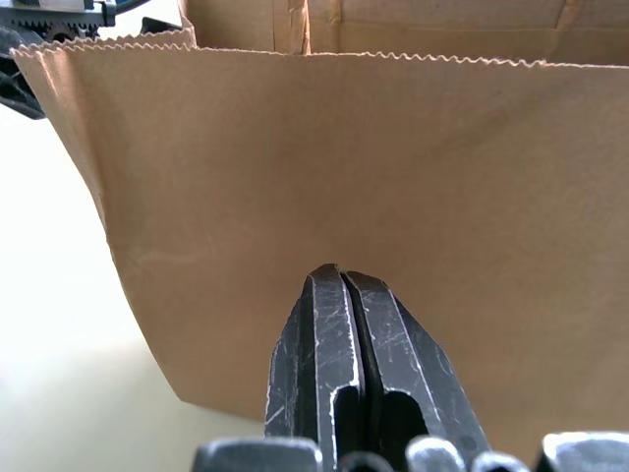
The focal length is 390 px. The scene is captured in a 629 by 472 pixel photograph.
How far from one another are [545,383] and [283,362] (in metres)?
0.093

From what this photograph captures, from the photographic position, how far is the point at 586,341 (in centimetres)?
10.5

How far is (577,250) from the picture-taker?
0.298 feet

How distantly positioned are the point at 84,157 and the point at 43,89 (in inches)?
0.74

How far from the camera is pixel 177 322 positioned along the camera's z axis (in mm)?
138

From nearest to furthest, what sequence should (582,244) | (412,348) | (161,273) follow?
(412,348)
(582,244)
(161,273)

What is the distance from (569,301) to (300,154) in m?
0.078

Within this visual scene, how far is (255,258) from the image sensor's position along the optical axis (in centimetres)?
11.4

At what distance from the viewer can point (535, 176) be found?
3.31 inches

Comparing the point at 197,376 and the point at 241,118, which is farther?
the point at 197,376

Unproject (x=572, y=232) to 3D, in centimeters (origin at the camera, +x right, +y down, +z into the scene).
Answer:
(6.1, -0.1, 8.9)

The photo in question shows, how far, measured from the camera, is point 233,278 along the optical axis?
0.120 metres

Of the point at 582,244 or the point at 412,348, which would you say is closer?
the point at 412,348

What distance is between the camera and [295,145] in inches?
3.64

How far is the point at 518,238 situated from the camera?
0.303 ft

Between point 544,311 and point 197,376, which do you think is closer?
point 544,311

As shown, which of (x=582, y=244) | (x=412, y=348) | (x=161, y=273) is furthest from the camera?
(x=161, y=273)

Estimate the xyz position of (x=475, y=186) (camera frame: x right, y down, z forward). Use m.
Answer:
(0.038, -0.011, 0.088)

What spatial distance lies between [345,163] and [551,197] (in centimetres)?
4.7

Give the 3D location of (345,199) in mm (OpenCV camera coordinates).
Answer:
(9, -9, 97)

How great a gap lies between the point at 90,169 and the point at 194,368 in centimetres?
8.3

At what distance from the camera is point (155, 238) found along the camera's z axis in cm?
12.0
